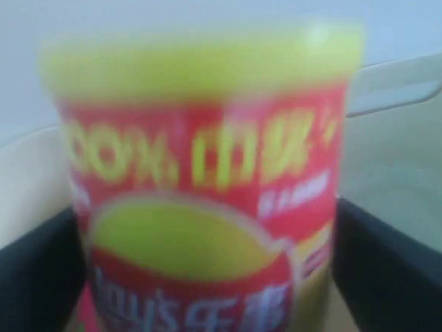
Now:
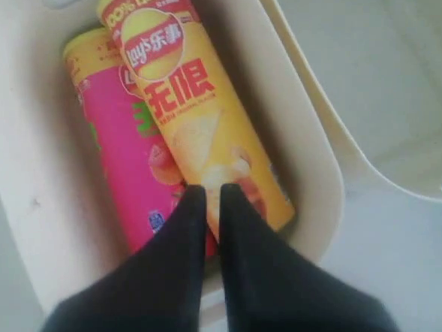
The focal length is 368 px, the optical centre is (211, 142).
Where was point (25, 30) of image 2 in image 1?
[40, 178]
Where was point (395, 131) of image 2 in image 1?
out of view
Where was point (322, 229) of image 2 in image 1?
out of view
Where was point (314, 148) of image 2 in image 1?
out of view
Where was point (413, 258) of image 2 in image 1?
out of view
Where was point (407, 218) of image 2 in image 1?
out of view
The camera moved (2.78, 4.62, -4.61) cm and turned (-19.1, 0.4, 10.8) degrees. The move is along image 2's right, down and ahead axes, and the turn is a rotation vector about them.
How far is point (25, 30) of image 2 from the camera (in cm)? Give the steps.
In image 1: (40, 178)
Lens distortion: small
Corrected for the turn = (40, 178) rotated by (19.1, -0.4, -10.8) degrees = (34, 87)
Parallax in y = 87 − 30 = 57 px
Pixels from centre = 87 − 142 = -55 px
Depth = (focal length × move down − pixels from centre × move ahead) ÷ parallax = (368 × 4.62 − (-55) × (-4.61)) ÷ 57 = (1700.16 − 253.55) ÷ 57 = 1446.61 ÷ 57 = 25.4 cm
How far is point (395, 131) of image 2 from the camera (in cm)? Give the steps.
In image 1: out of view, so can't triangulate
Estimated depth ≈ 35.1 cm
